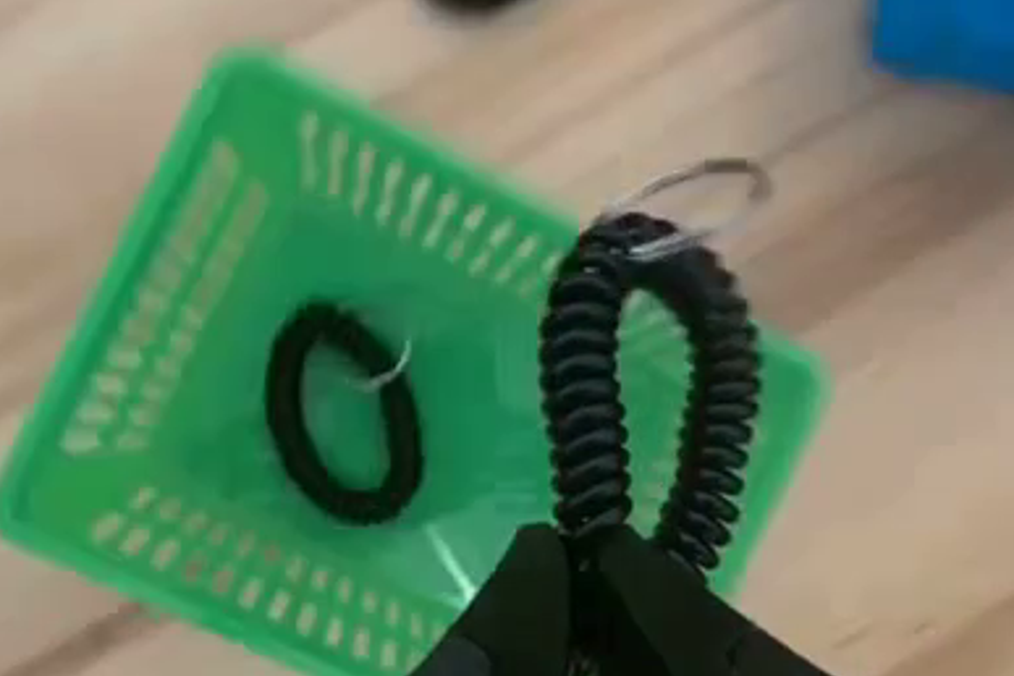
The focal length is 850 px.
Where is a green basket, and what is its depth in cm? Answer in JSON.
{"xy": [305, 205], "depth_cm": 21.7}
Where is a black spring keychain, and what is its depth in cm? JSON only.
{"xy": [638, 255], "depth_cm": 11.0}
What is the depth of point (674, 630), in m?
0.075
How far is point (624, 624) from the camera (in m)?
0.081
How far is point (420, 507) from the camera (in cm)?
23.0
